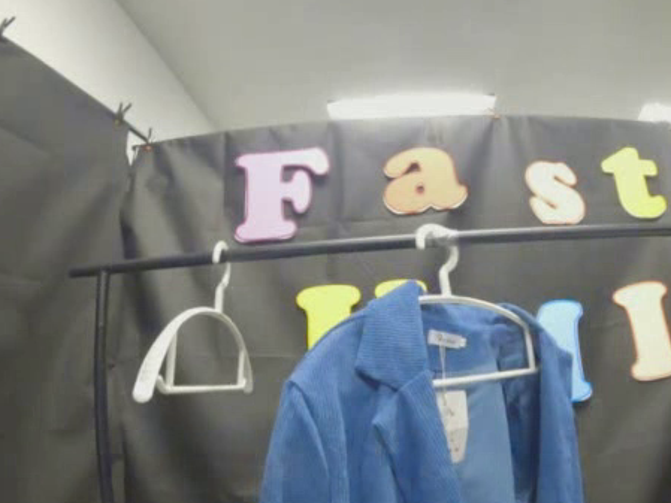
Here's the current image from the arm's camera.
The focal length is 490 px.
How far away from the viewer does the spot at pixel [296, 341] sit?
=> 1167 mm
Depth estimate for the spot at pixel [115, 120], please.
=> 1532 mm
closer one? the spot at pixel [496, 79] / the spot at pixel [186, 188]
=> the spot at pixel [186, 188]
How far is the spot at pixel [658, 170] from me, looking through this camera?
=> 1167 mm
